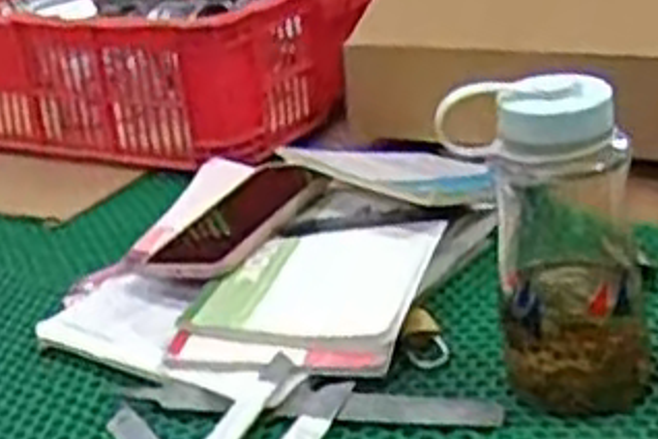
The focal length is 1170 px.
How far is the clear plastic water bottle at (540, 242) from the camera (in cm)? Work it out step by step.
Endpoints: (518, 78), (615, 411)
Physical size ≈ 19.1 cm
Apparent size = √((615 − 518)² + (411 − 78)²) = 347 px
Depth = focal length × physical size ÷ apparent size = 1170 × 19.1 ÷ 347 = 64.4 cm
